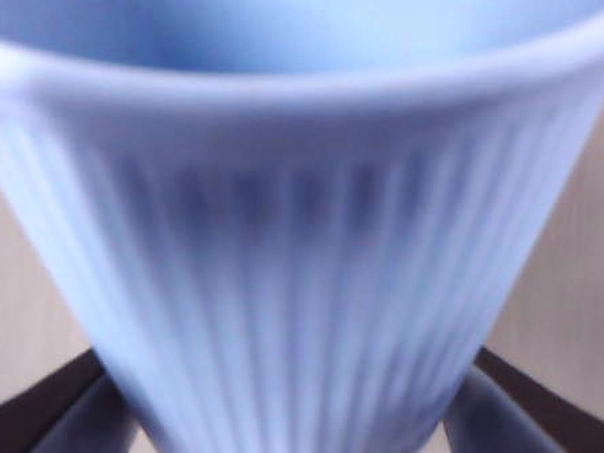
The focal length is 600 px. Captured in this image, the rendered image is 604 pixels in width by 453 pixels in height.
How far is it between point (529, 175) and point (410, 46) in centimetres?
5.4

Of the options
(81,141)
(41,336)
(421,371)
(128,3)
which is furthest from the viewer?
(41,336)

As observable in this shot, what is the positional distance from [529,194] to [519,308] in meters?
0.172

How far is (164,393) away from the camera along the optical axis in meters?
0.086

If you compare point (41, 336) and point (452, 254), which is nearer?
point (452, 254)

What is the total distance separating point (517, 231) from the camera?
0.073 meters

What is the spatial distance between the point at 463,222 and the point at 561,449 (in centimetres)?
5.2

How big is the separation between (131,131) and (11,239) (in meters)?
0.208

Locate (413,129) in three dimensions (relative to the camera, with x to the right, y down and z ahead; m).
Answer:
(0.010, -0.009, 0.055)

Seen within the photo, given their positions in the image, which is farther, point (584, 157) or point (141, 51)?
point (584, 157)

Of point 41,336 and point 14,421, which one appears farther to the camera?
point 41,336

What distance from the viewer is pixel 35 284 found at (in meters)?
0.231

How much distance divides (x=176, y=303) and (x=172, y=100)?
2.7cm

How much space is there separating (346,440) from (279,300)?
0.108 ft

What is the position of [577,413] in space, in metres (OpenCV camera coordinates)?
(0.044, 0.030, 0.098)

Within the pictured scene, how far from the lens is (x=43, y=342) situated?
22.6 cm

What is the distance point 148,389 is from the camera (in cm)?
8.8

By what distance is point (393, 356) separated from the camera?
0.078 metres

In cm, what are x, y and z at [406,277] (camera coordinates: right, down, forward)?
(1.2, 0.6, 6.8)

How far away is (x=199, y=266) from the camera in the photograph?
64 millimetres

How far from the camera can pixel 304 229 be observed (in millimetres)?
60

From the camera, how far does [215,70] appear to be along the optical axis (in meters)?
0.123

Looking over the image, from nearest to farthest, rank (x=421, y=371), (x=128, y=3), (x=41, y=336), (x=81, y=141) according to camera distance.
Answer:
(x=81, y=141)
(x=421, y=371)
(x=128, y=3)
(x=41, y=336)
